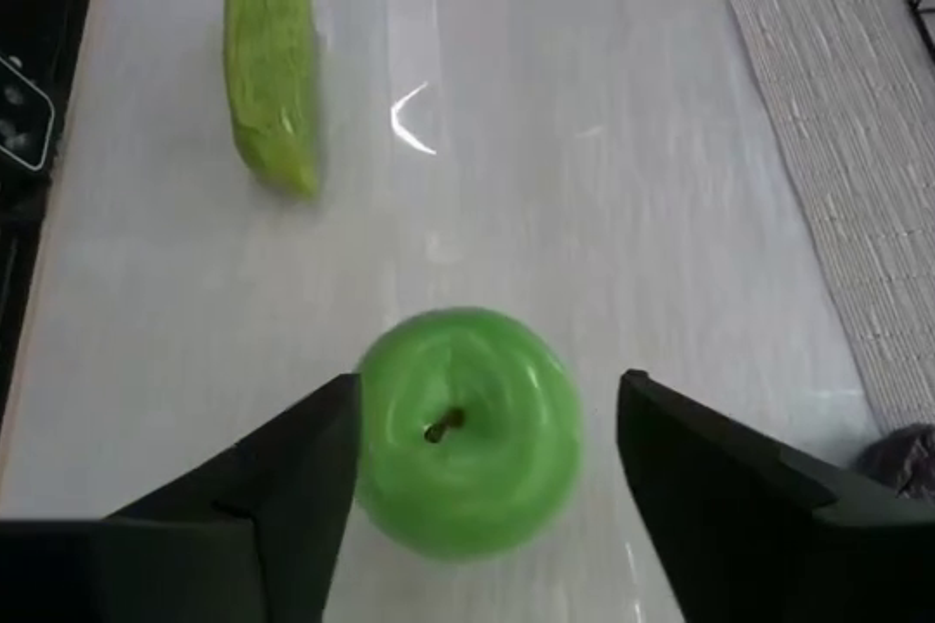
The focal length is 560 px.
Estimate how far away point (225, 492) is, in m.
0.062
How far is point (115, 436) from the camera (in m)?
0.236
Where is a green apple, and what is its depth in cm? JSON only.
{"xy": [464, 430], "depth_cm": 16.6}
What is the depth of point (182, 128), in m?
0.285
